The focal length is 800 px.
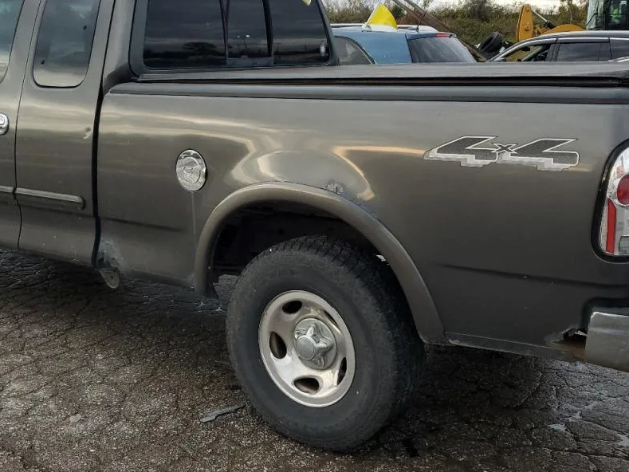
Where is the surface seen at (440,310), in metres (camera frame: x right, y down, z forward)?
(0.44, 0.26, 2.83)

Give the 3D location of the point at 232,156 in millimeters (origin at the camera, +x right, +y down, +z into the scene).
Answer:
(-328, -317, 3173)

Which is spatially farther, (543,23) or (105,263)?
(543,23)

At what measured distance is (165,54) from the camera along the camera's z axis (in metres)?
3.82

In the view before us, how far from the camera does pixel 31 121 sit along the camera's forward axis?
384 cm

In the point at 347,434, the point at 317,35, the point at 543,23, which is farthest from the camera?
the point at 543,23

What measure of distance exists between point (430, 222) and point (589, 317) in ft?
1.92

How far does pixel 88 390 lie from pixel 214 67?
1726 mm

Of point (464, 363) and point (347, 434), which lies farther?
point (464, 363)

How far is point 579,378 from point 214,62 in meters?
2.42

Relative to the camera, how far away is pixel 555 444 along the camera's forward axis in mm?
3321

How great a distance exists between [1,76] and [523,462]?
3.10 meters

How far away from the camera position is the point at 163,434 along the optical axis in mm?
3347

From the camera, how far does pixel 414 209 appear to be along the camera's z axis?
2740 millimetres

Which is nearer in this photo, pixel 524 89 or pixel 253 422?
pixel 524 89

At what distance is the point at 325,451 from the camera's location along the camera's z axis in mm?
3217

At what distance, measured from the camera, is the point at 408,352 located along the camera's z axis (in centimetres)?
295

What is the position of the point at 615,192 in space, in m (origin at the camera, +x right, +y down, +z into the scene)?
(0.90, -0.13, 2.42)

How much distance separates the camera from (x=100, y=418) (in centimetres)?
348

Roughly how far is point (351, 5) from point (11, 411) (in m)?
47.9

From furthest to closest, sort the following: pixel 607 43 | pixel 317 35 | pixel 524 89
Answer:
1. pixel 607 43
2. pixel 317 35
3. pixel 524 89

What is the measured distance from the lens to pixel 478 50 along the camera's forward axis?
14425mm

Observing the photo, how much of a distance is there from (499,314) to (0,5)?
10.3ft
